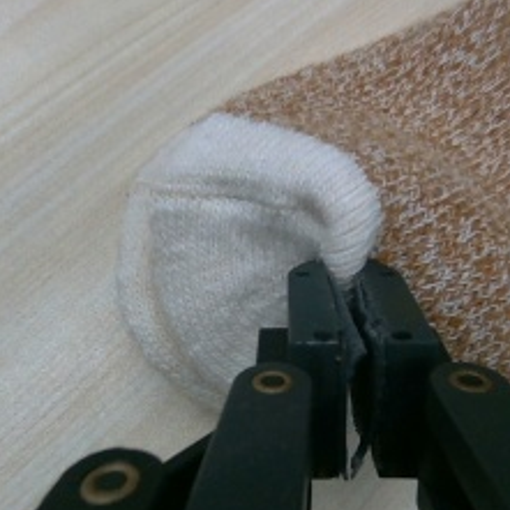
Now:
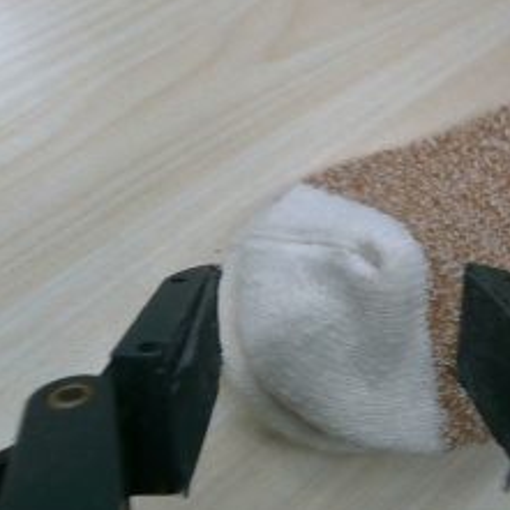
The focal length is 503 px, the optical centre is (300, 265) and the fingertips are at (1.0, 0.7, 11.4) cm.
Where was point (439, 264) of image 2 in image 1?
[396, 213]
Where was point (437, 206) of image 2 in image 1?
[393, 138]
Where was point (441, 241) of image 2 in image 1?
[404, 175]
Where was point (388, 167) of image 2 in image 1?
[327, 98]
